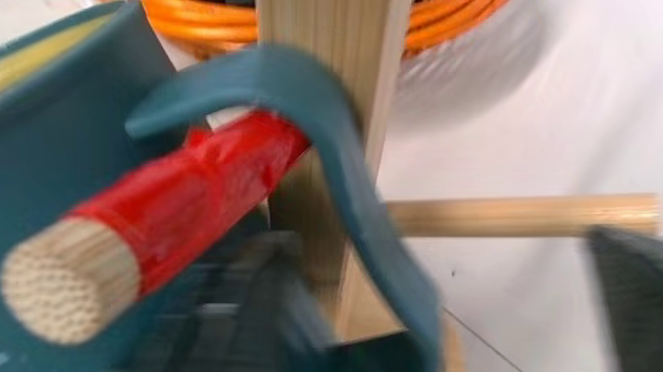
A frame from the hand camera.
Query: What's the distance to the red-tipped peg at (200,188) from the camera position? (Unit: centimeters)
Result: 7.1 cm.
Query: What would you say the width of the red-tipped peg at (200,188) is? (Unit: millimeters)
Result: 13 mm.
